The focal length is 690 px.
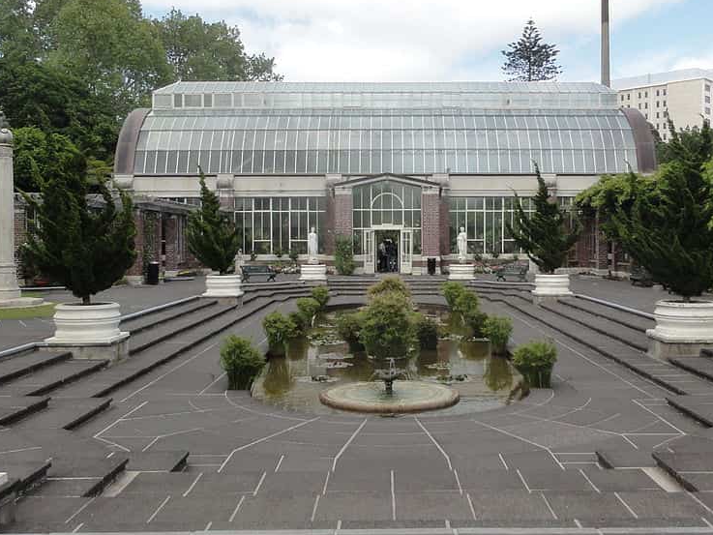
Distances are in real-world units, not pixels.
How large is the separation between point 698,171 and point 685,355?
292 cm

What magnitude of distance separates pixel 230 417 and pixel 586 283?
63.7 feet

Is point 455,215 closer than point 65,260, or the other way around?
point 65,260

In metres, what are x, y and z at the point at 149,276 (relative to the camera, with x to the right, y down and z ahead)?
(-7.93, 0.30, 27.17)

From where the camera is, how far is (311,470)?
620 cm

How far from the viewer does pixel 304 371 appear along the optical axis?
11.7m

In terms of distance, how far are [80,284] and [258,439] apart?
5661 millimetres

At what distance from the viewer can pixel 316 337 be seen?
1552 cm

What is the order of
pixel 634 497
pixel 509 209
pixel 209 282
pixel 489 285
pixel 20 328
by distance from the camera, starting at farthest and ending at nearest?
pixel 509 209, pixel 489 285, pixel 209 282, pixel 20 328, pixel 634 497

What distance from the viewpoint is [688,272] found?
1064 centimetres

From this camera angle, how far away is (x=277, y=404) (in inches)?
364

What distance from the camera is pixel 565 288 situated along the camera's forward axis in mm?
20608

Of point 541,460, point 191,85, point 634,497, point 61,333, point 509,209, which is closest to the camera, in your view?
point 634,497

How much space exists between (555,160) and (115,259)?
30.5 m

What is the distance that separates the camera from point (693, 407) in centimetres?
768

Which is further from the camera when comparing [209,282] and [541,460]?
[209,282]

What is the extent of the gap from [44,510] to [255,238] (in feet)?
108

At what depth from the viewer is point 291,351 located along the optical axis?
44.8ft

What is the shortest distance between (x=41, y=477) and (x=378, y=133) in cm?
3549

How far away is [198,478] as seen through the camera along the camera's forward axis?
5.87 m

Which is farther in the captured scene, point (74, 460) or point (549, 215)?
point (549, 215)

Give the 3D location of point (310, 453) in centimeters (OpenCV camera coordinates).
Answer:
(-44, 179, 680)

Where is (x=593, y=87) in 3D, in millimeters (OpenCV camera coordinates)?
(15507, -11767, 43749)
